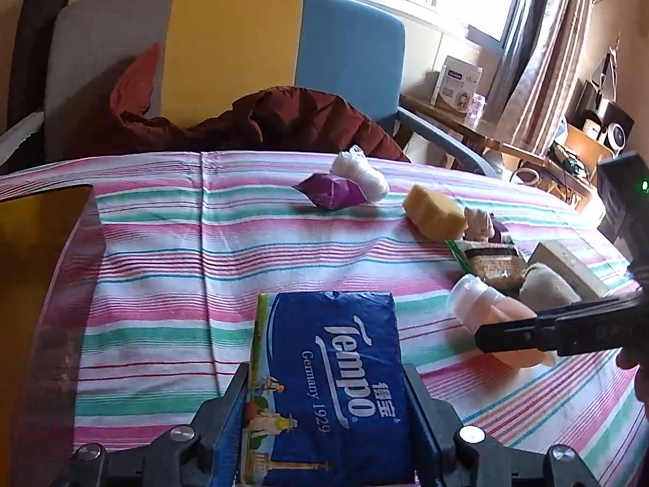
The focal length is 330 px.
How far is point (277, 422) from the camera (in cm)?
9.0
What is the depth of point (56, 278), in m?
0.123
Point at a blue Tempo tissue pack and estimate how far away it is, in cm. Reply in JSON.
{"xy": [325, 405], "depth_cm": 9.3}
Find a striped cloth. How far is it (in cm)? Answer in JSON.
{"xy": [201, 232], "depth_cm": 26.0}
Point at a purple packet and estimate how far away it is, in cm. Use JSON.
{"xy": [328, 191], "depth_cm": 29.6}
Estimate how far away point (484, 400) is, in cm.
18.7
